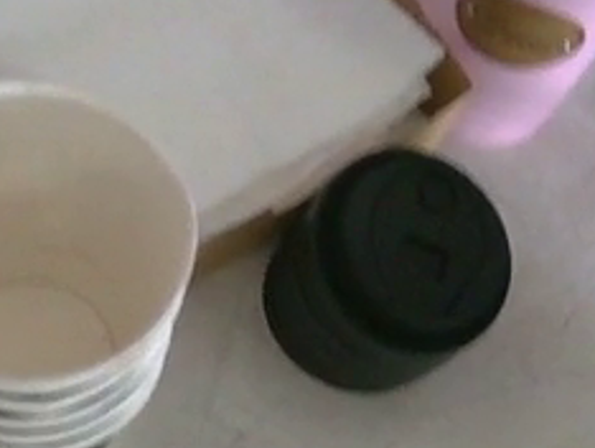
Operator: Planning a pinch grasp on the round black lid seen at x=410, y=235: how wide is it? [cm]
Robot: Approximately 8.4 cm.
